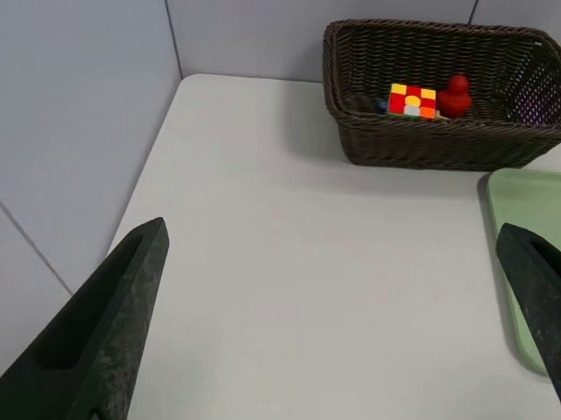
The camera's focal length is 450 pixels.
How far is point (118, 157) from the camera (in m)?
0.495
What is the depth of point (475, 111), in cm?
61.3
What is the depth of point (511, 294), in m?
0.451
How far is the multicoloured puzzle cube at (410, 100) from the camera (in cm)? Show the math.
Physical span ≈ 5.6 cm
Edges: (389, 98), (435, 104)
Apparent span = √((435 - 389)² + (104 - 98)²) = 46 px
Distance = focal length · physical span / apparent span = 450 · 5.6 / 46 = 54.8 cm
